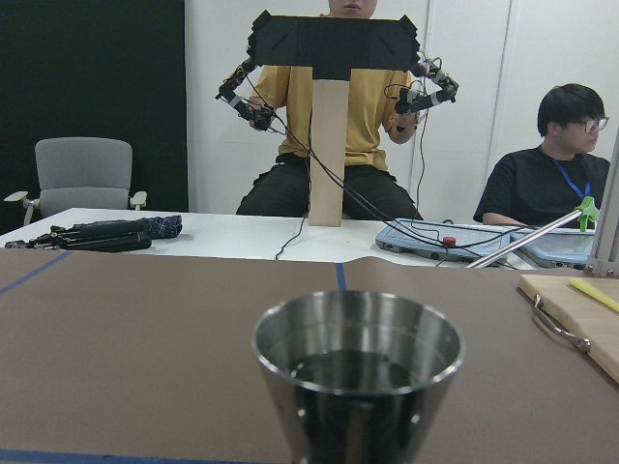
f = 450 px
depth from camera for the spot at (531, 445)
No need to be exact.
approx. 31 cm

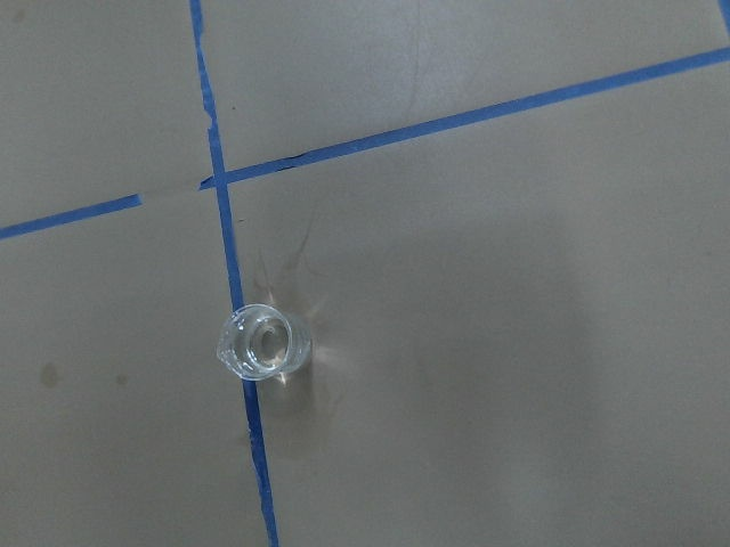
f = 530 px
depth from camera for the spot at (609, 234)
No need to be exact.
approx. 38 cm

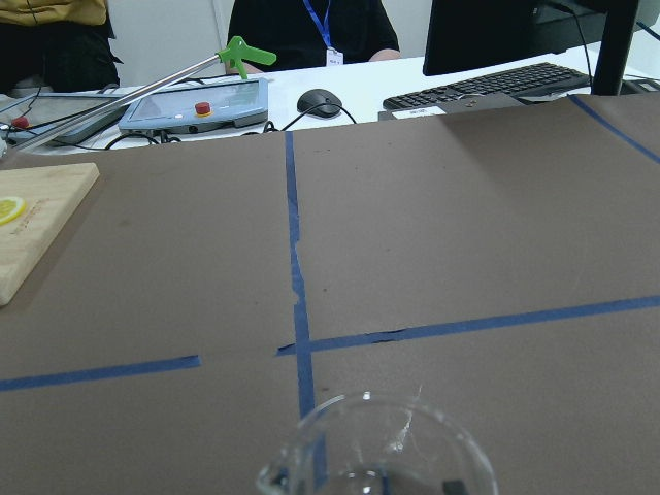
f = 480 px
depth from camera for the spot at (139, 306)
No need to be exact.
approx. 38 cm

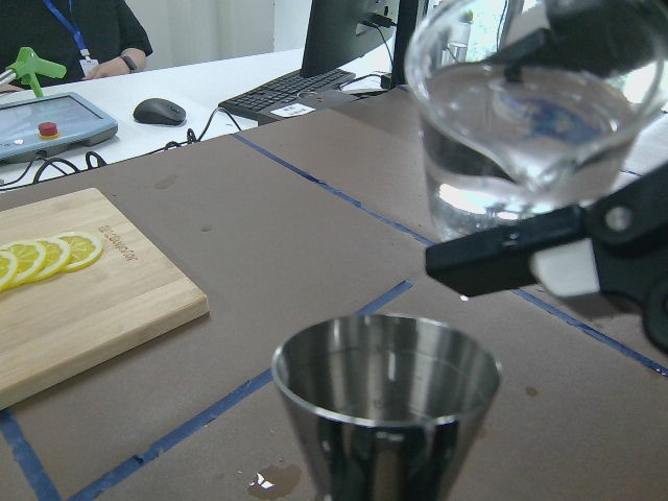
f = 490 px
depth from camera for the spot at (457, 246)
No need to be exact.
approx. 14 cm

